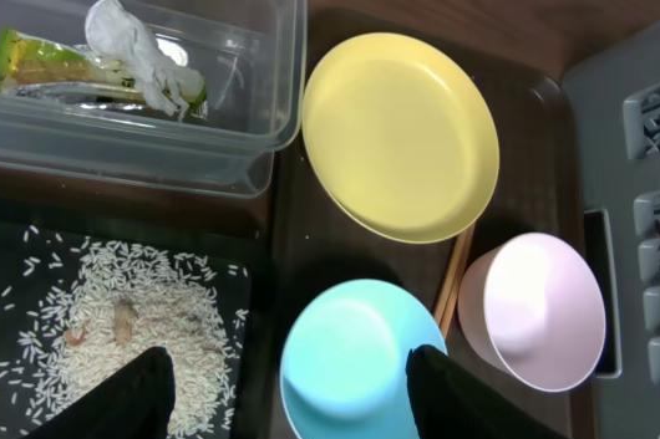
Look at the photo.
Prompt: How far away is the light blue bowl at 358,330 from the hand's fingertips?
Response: about 8.6 in

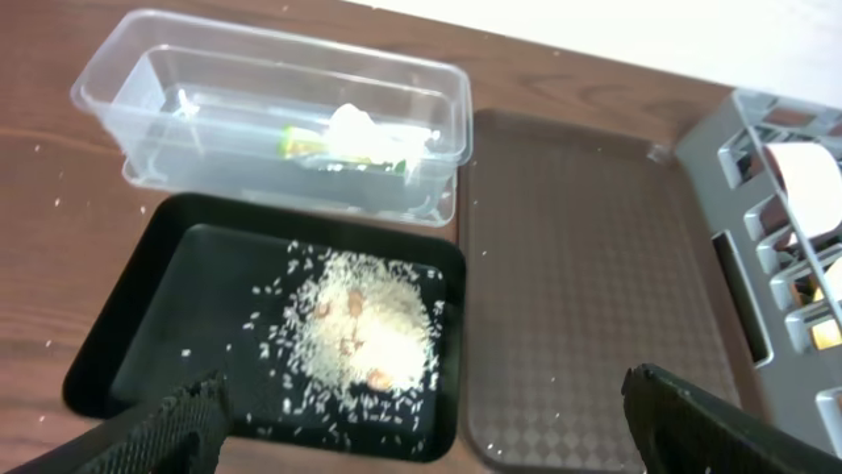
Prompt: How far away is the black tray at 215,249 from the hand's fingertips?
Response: about 13.7 in

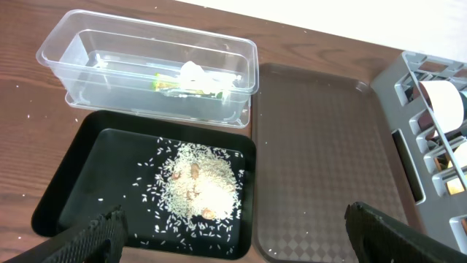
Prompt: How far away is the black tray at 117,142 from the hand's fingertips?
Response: about 13.8 in

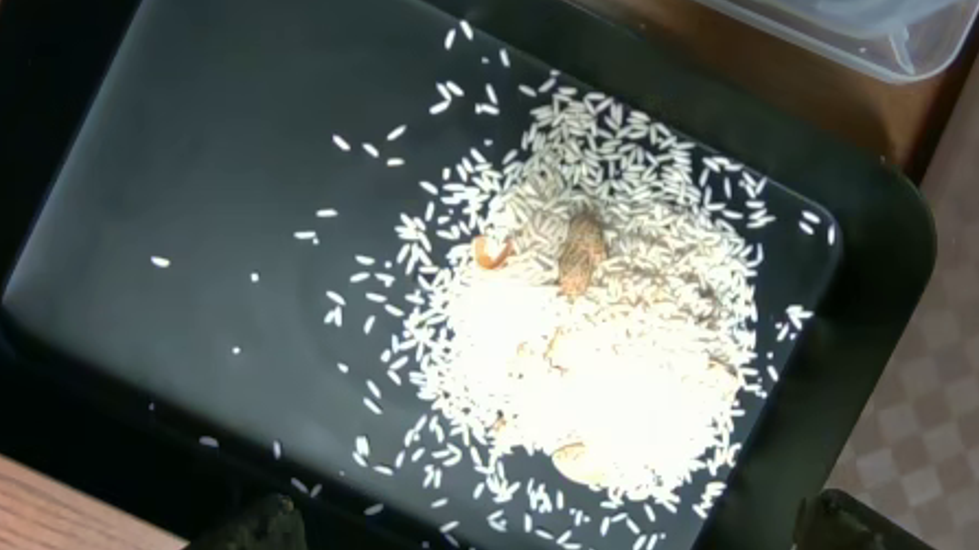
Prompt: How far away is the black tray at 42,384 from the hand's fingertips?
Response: about 8.6 in

